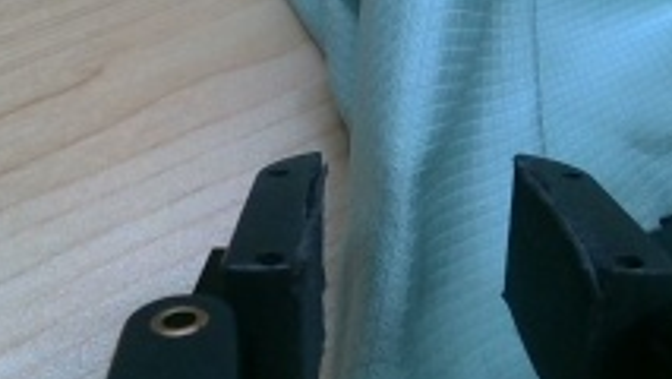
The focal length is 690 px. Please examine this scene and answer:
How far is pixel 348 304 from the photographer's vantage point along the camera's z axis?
12.1 centimetres

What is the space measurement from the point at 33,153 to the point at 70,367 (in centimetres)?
5.2

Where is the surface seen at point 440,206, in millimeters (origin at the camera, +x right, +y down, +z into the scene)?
(20, 3, 133)

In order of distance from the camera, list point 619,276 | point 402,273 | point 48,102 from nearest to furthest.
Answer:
point 619,276 → point 402,273 → point 48,102

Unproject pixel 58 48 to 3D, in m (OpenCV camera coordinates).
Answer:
(-0.069, -0.035, 0.171)

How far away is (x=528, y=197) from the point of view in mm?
93

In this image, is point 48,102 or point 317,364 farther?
point 48,102

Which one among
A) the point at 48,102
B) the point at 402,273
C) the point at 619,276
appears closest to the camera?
the point at 619,276

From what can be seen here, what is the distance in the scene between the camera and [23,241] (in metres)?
0.141

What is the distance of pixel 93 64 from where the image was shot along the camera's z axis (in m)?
0.170

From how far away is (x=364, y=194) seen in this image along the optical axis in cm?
13.3

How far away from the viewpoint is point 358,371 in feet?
0.370

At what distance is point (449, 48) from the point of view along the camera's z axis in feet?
0.446

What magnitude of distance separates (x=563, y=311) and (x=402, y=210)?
0.166 ft

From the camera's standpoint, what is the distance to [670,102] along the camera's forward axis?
18.4 centimetres

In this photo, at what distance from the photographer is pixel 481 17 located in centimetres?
14.1

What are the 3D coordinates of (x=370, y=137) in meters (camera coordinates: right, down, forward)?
(0.007, -0.010, 0.134)

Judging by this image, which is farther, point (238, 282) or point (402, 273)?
point (402, 273)

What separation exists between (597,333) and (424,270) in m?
0.058

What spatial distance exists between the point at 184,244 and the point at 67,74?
5.6 cm

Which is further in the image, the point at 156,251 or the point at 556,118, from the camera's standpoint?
the point at 556,118

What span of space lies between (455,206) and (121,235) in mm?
70

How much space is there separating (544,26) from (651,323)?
0.140 metres
